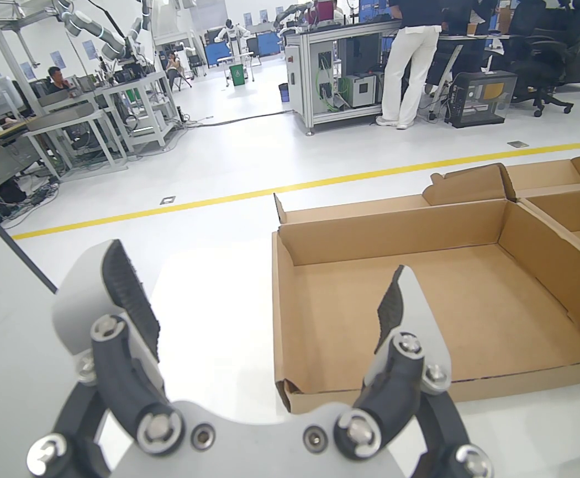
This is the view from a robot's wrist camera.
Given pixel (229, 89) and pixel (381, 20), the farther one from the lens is pixel (229, 89).
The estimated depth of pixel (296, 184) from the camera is 2.16 meters.
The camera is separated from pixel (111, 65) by 3.16 meters.
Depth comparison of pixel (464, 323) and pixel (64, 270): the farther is pixel (64, 270).
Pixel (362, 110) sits 2.96 meters from the camera.
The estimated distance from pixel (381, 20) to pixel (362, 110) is 0.79 meters.
